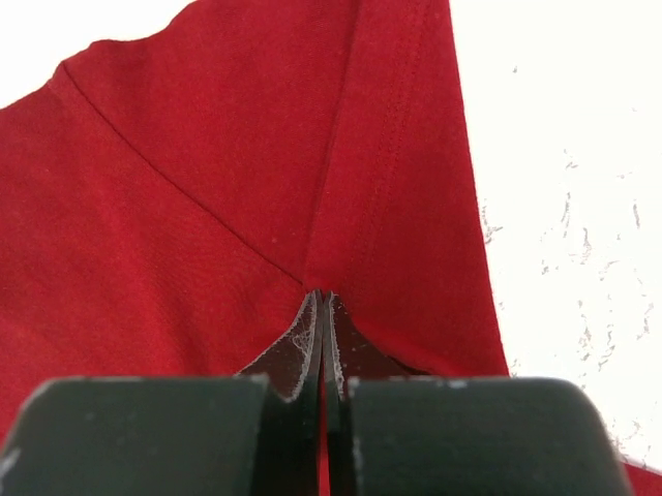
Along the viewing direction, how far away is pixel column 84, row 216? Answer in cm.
16.6 cm

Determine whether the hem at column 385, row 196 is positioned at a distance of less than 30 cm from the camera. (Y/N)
Y

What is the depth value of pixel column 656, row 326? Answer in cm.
16.2 cm

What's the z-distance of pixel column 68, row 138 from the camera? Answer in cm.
16.3 cm

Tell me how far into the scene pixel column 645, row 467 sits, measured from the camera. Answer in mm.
162 mm

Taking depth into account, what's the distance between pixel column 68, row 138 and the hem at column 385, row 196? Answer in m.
0.130 m

